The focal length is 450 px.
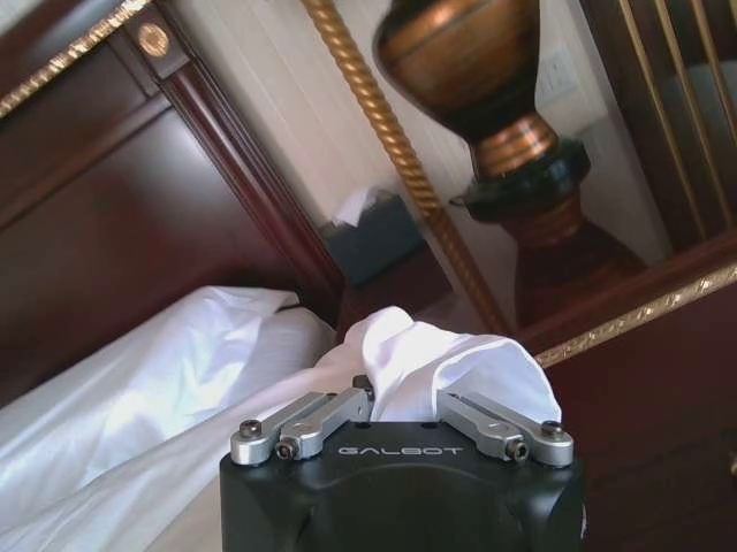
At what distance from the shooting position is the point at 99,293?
0.88m

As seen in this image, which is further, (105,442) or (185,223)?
(185,223)

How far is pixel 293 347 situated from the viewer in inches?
25.77

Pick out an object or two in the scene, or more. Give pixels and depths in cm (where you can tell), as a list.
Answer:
- dark headboard [138, 207]: 81.8 cm
- white duvet [431, 363]

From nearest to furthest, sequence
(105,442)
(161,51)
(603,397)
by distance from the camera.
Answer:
(603,397), (105,442), (161,51)

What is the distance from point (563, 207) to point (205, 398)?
0.56 m

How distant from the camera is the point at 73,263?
860 millimetres

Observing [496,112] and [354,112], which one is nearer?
[496,112]

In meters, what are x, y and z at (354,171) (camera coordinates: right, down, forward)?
(-0.018, -0.192, 0.804)

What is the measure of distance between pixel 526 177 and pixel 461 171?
24.9cm

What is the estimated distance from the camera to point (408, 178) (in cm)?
77.4

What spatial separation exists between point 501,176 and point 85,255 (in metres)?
0.76

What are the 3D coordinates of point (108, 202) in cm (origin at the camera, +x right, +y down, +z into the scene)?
(-46.6, -14.0, 81.7)

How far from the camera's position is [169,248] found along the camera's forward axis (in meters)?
0.84

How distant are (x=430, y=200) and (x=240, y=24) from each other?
1.422 ft

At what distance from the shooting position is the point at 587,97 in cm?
80.4

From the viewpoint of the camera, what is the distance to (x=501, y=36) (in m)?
0.49

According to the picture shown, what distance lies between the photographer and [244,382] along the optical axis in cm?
61.7
